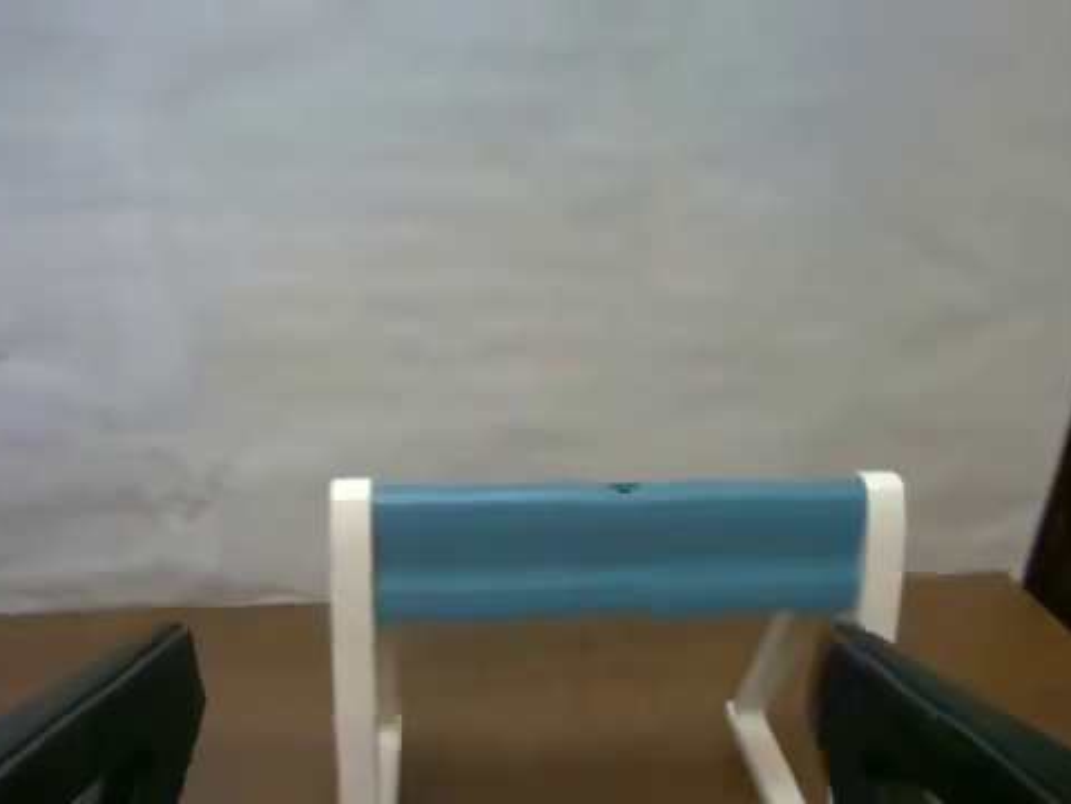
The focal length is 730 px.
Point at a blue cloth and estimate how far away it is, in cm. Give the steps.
Pixel: (565, 548)
Edges: (376, 553), (860, 548)
Span in the image = √((860 - 376)² + (553 - 548)²) = 484 px
True span ≈ 25.4 cm
Depth = focal length · true span / span in the image = 730 · 25.4 / 484 = 38.3 cm
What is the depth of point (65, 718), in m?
0.07
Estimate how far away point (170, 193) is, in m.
0.54
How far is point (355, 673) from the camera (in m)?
0.38
